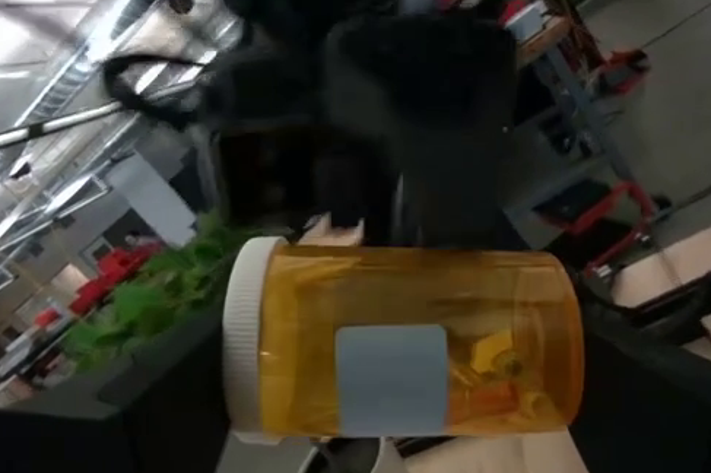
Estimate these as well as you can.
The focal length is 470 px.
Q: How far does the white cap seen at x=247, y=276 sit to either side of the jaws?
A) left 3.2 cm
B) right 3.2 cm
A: A
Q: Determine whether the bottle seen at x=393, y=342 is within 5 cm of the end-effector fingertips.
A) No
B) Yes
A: B
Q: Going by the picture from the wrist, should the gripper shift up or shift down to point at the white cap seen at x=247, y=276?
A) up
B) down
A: A
